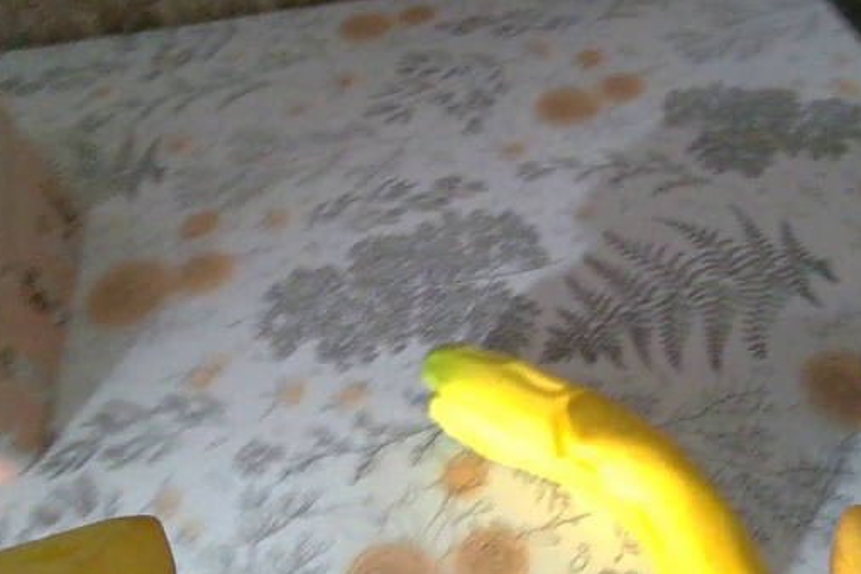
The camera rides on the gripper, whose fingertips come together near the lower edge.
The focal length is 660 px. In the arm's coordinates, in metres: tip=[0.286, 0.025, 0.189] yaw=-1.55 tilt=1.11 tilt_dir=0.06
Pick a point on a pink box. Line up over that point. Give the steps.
Pink box: pixel (12, 219)
Going straight down, the gripper lands: below the image
Error right in the image: about -0.242 m
Error up in the image: about 0.198 m
Image right, in the arm's axes = (cos(yaw), sin(yaw)) = (cos(-1.55), sin(-1.55)) = (0.021, -1.000)
Image up, in the arm's axes = (-sin(yaw), cos(yaw)) = (1.000, 0.021)
Move = error right * image right + error up * image up = -0.242 * (0.021, -1.000) + 0.198 * (1.000, 0.021) = (0.193, 0.246) m
New position = tip + move = (0.286, 0.025) + (0.193, 0.246) = (0.479, 0.271) m
Length of the move = sqrt(0.193^2 + 0.246^2) = 0.313 m
Lined up already (within 0.02 m)? 0.313 >= 0.02, so no
